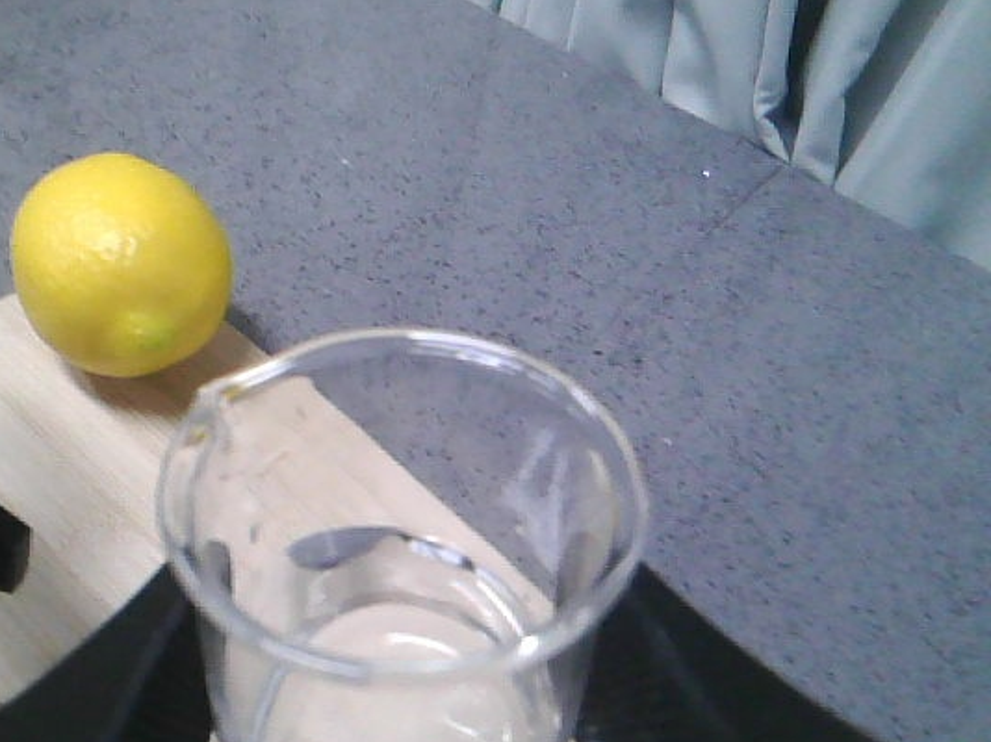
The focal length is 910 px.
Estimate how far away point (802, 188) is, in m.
0.49
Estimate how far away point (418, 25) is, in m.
0.55
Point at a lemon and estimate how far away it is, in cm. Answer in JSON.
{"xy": [119, 249], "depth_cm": 25.8}
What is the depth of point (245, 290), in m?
0.37
